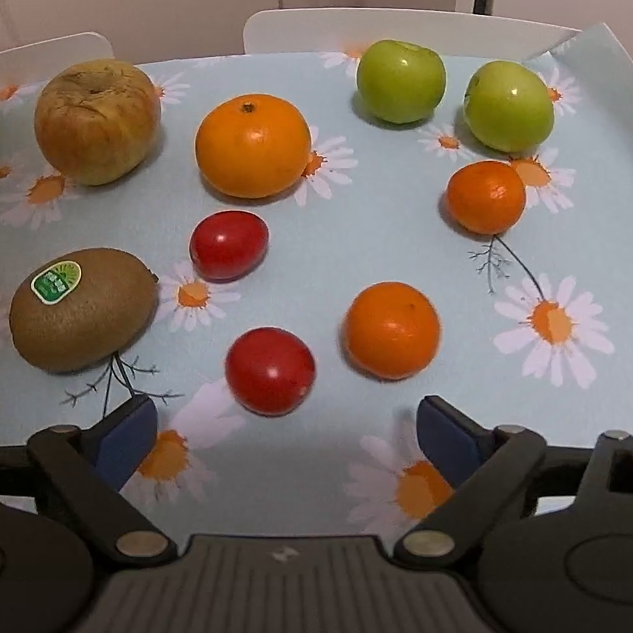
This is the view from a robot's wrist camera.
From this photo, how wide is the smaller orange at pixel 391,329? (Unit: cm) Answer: 3.6 centimeters
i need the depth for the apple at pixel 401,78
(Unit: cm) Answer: 24.8 centimeters
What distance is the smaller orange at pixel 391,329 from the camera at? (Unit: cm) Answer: 16.8 centimeters
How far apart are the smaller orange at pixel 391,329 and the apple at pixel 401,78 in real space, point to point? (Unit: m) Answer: 0.156 meters
